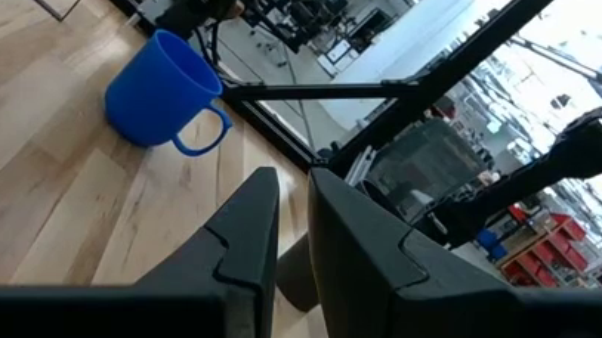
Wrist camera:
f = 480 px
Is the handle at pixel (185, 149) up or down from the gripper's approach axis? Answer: Go down.
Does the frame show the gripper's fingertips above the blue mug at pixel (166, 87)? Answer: No.
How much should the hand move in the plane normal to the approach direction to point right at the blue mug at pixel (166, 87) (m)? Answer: Go 0.096m left and 0.079m down.
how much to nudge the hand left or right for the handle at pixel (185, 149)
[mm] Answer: 86mm left, more or less.
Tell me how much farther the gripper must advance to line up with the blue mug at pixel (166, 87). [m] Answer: That'd be 0.331m.
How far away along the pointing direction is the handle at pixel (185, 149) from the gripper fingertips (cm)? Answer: It's 36.3cm.
